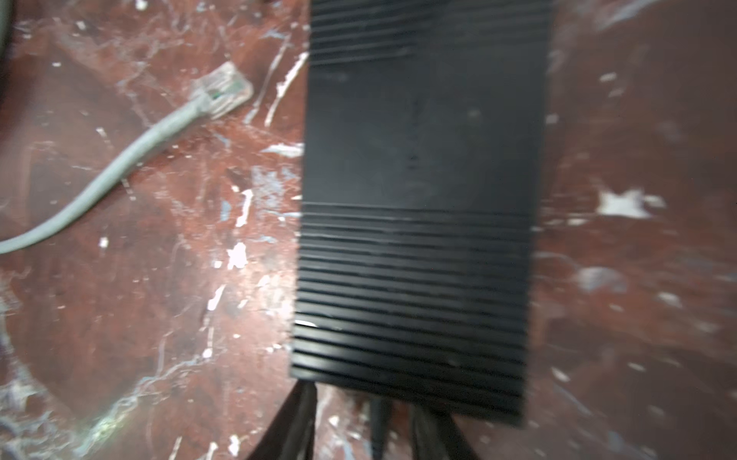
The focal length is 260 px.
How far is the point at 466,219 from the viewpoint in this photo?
6.8cm

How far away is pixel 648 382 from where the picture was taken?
8.1 centimetres

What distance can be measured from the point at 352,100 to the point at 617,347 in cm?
11.0

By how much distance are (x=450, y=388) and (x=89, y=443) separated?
0.203 m

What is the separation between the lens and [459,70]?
2.69 inches

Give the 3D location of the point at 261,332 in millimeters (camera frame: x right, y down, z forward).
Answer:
(-43, 42, 115)

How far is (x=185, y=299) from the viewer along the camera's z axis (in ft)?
0.409

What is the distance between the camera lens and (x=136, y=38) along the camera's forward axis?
0.129 m

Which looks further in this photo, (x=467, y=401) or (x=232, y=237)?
(x=232, y=237)

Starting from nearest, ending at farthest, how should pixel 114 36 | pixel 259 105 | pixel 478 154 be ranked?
pixel 478 154
pixel 259 105
pixel 114 36

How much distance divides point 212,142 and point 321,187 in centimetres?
7.5

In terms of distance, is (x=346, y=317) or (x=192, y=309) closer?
(x=346, y=317)

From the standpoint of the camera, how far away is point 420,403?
0.070 m

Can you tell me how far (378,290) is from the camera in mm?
73

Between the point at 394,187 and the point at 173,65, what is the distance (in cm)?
12.8

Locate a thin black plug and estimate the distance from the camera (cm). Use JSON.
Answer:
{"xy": [379, 418], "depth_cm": 9.8}

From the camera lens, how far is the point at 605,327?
83mm

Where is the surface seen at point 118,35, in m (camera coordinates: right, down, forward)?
(-0.123, -0.094, 0.132)
